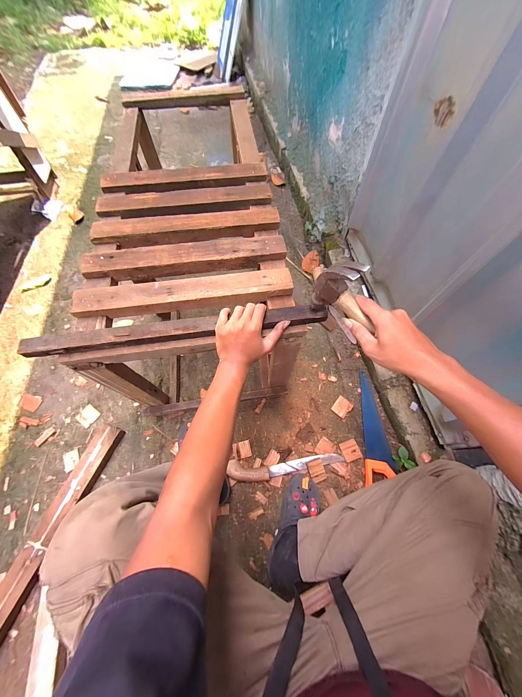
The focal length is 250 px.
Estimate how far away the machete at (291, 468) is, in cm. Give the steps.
Opposite edges: (226, 469), (344, 462)
Physical size ≈ 35.6 cm
Size in pixels = √((344 - 226)² + (469 - 462)²) = 118 px
Depth = focal length · physical size / size in pixels = 250 · 35.6 / 118 = 75.4 cm
